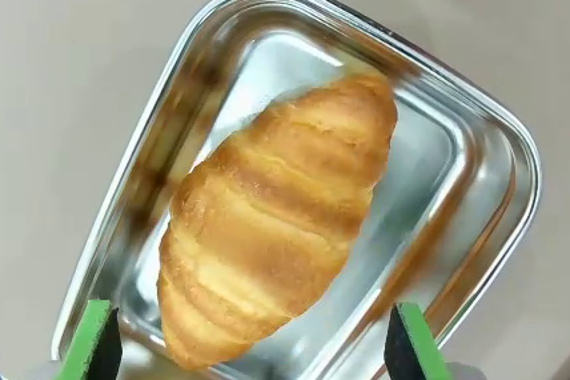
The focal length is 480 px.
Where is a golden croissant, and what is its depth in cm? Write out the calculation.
Pixel: (272, 211)
Opposite edges: (215, 150), (333, 278)
Apparent size = √((333 − 215)² + (278 − 150)²) = 174 px
Real size ≈ 6.5 cm
Depth = focal length × real size / apparent size = 480 × 6.5 / 174 = 17.9 cm
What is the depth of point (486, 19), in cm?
17.8
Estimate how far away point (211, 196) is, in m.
0.171
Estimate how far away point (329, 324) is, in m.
0.219
